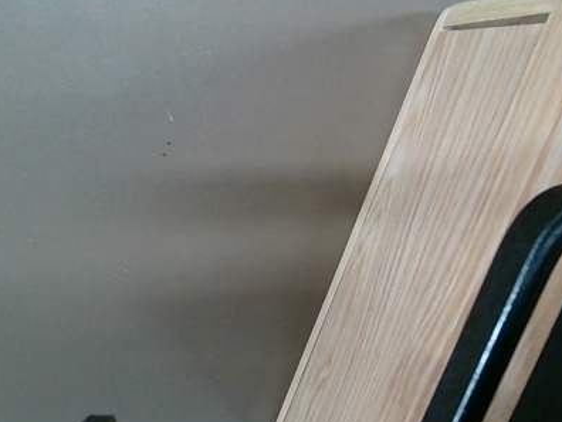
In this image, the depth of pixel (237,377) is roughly 39.8 centimeters.
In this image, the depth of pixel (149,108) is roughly 33.9 centimeters.
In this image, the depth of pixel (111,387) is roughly 38.5 centimeters.
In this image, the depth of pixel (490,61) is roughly 25.8 centimeters.
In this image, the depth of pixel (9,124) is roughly 33.0 centimeters.
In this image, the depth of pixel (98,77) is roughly 33.0 centimeters.
